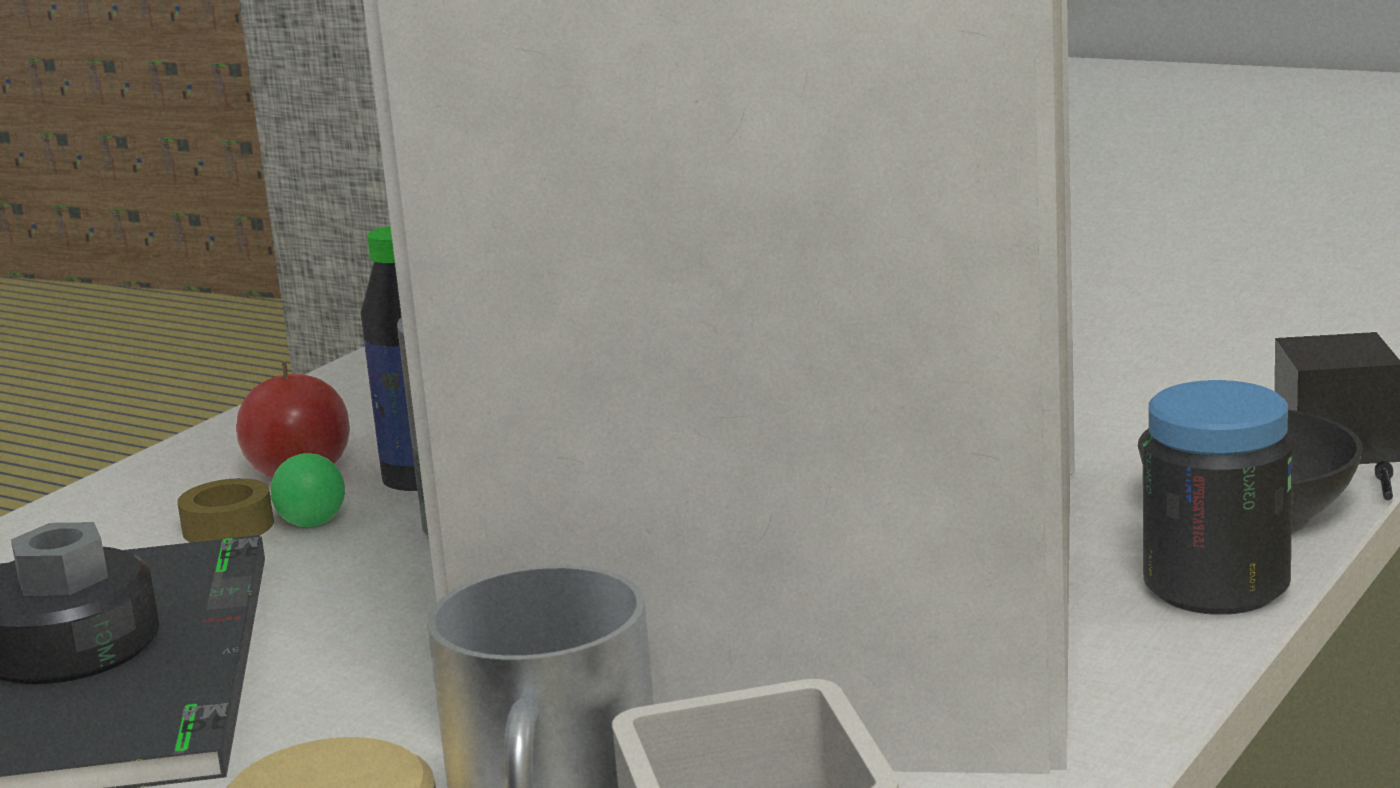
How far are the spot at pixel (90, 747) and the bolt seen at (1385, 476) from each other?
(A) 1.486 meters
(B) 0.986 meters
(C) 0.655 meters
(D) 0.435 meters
C
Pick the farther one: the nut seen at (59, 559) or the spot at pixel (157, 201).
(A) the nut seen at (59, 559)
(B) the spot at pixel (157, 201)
B
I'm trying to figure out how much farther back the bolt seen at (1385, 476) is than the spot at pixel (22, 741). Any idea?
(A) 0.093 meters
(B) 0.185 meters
B
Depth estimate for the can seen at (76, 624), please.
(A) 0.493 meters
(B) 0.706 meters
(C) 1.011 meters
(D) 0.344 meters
C
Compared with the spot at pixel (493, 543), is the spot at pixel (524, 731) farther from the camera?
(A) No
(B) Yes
A
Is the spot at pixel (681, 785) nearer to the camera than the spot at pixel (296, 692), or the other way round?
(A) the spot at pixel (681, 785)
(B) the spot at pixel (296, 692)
A
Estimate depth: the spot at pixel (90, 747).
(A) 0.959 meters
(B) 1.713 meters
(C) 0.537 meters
A
